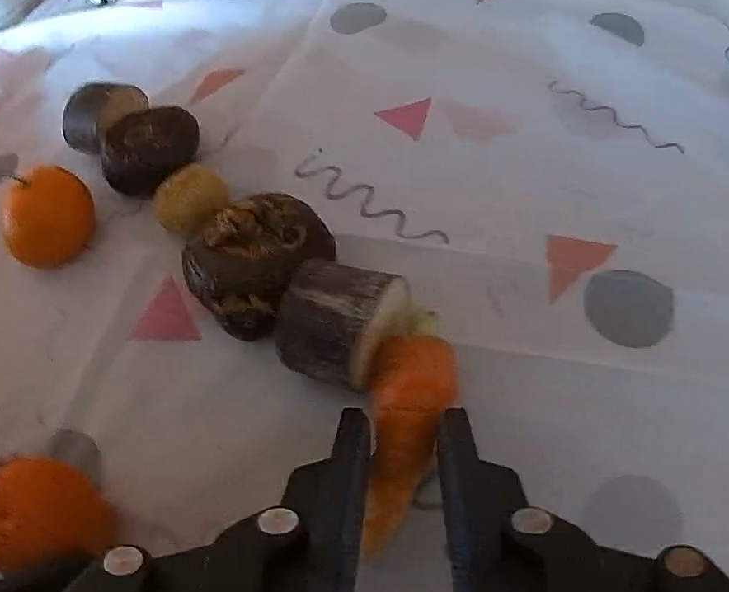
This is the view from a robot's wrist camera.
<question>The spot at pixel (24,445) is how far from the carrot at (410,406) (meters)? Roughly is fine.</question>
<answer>About 0.13 meters</answer>
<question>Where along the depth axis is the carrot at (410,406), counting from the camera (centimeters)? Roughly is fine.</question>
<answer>About 12 centimeters</answer>
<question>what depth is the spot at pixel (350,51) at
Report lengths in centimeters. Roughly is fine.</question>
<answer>About 23 centimeters</answer>
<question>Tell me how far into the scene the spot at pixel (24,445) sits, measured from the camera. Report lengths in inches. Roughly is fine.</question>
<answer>About 5 inches</answer>
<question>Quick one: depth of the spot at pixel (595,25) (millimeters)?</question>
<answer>About 210 millimeters</answer>
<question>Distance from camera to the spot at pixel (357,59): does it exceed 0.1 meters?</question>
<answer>Yes</answer>
